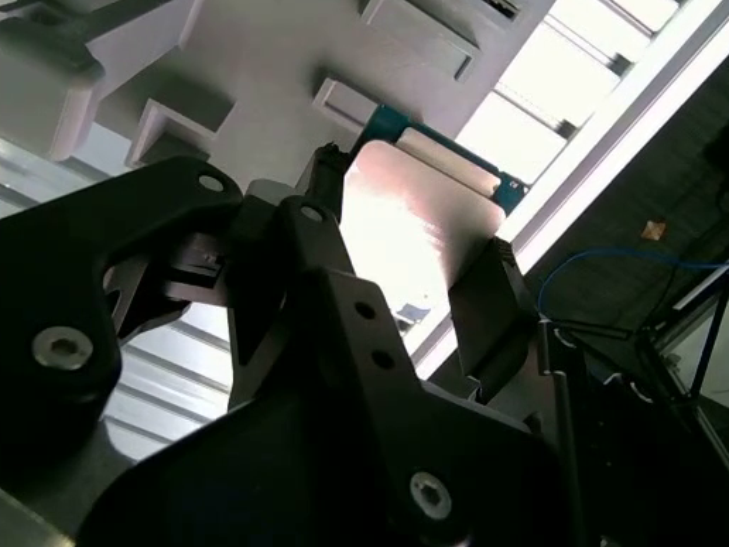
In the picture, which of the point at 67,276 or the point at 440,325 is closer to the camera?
the point at 67,276

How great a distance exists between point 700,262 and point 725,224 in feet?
0.342

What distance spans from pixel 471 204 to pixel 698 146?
1.204m

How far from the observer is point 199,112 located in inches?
10.30

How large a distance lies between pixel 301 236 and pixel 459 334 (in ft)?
0.211

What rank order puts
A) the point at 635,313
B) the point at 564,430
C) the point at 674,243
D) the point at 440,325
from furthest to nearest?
the point at 635,313 → the point at 674,243 → the point at 440,325 → the point at 564,430

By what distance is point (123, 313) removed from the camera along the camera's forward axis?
0.327ft

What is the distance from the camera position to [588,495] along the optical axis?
7.5 centimetres

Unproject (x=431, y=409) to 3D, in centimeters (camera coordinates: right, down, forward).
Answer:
(0.9, 1.8, 7.6)

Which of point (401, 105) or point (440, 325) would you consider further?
point (440, 325)

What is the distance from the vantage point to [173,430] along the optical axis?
1.417 feet

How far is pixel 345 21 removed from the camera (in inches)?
10.23

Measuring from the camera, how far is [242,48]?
10.51 inches

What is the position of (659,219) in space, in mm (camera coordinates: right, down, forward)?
(650, -118, 1227)

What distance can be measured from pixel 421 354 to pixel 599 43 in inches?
8.56

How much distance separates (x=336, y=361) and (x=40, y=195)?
1.022 feet

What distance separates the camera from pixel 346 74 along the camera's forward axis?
273mm

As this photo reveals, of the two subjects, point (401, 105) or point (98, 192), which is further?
point (401, 105)

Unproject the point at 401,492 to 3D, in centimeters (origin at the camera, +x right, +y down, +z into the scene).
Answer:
(0.4, 2.4, 6.2)

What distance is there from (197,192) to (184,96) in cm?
18.4

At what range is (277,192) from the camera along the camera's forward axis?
12.5cm

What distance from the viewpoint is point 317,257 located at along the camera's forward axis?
0.099 meters

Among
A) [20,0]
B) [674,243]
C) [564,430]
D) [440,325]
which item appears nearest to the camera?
[564,430]
